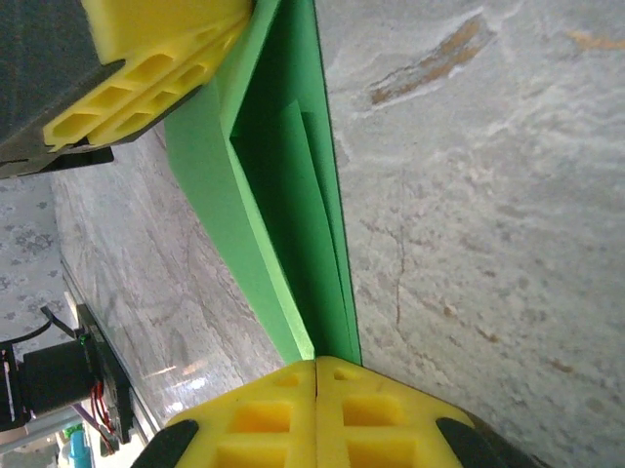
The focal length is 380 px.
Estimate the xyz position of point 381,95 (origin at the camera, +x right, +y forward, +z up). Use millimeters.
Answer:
(13, 73, 27)

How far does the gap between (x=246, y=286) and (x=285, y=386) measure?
53mm

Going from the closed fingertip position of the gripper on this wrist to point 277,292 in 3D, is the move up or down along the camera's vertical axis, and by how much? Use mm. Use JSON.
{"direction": "up", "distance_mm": 19}

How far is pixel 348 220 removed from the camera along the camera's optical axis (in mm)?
85

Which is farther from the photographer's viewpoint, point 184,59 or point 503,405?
point 184,59

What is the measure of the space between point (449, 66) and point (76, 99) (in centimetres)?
7.4

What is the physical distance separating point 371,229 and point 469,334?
28 millimetres

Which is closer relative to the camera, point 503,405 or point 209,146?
point 503,405

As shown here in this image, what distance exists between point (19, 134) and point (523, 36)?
9.5cm

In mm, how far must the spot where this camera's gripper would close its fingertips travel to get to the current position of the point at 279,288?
26

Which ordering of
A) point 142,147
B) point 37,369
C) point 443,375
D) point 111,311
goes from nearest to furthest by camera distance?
point 443,375 < point 142,147 < point 111,311 < point 37,369

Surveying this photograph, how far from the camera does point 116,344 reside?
340 mm

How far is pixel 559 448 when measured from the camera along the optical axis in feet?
0.186

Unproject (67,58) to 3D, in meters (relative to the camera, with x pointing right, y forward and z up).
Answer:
(-0.048, 0.074, 0.035)

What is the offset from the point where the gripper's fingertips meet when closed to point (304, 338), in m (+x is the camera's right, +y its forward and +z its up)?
(-0.004, 0.005, 0.008)

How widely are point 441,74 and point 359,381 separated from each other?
2.36 inches

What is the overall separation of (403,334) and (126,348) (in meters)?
0.293

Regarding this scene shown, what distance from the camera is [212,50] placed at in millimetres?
97

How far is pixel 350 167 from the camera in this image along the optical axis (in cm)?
8.2

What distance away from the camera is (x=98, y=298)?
1.263 feet

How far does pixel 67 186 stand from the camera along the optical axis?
0.436 m

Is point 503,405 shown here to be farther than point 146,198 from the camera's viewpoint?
No

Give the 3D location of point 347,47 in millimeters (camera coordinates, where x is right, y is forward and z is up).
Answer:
(7, 77, 38)

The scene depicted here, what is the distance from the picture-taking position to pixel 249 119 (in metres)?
0.104

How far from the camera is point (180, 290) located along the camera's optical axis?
180 mm

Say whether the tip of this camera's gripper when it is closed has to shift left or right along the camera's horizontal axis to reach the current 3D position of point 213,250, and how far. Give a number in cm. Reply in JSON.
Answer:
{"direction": "left", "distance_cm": 3.9}

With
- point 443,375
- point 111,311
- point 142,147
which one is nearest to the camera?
point 443,375
